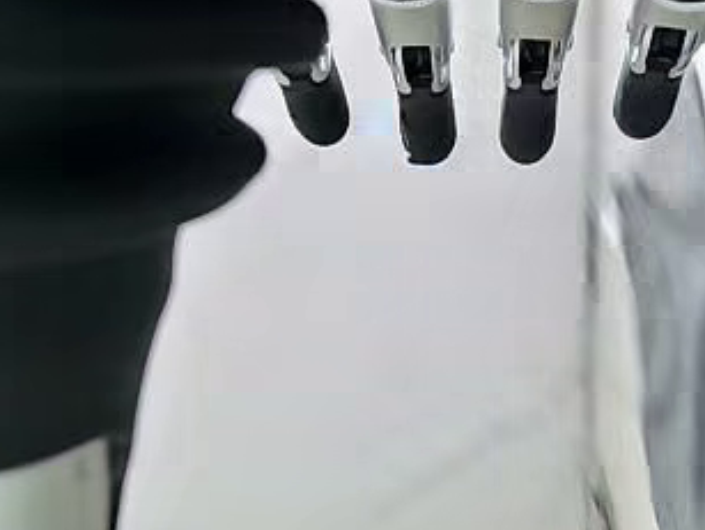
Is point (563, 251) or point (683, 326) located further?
point (563, 251)

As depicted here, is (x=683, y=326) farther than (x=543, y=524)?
No

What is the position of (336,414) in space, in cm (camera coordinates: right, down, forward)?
(-1.8, 19.7, 97.7)

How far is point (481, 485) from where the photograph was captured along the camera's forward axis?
97.4cm

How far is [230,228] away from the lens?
36.21 inches

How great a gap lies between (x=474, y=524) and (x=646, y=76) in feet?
3.082

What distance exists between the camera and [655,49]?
0.471 ft

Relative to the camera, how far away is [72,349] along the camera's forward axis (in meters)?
0.059

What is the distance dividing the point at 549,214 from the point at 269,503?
559 mm

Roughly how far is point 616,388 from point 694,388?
1.149 feet

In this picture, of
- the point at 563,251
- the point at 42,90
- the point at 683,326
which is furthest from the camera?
the point at 563,251

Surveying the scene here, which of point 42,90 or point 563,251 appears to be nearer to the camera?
point 42,90

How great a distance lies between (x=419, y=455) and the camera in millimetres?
976

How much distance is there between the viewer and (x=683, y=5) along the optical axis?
0.405ft

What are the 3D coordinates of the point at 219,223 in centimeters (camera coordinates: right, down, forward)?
(-15.8, -5.1, 92.1)

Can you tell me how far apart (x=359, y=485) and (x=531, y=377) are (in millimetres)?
285

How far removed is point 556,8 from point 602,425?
79.9cm

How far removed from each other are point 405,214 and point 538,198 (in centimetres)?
16.1

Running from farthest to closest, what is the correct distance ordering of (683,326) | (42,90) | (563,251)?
(563,251), (683,326), (42,90)

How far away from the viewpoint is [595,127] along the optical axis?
0.792 meters

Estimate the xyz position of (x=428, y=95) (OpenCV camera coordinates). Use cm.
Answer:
(1.8, -4.1, 17.1)

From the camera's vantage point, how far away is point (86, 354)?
60 mm

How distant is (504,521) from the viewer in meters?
0.987
